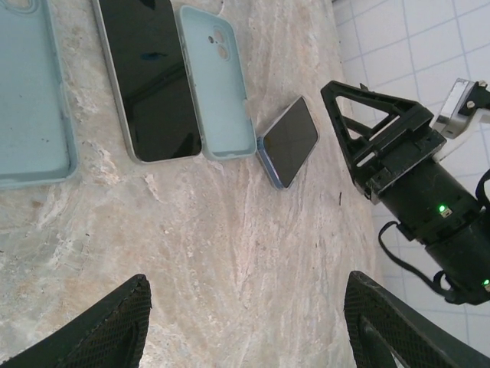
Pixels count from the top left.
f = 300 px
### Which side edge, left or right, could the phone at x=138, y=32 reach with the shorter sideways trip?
Left.

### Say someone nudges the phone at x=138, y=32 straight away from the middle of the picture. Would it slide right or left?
Left.

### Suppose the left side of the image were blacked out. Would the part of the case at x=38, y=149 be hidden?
Yes.

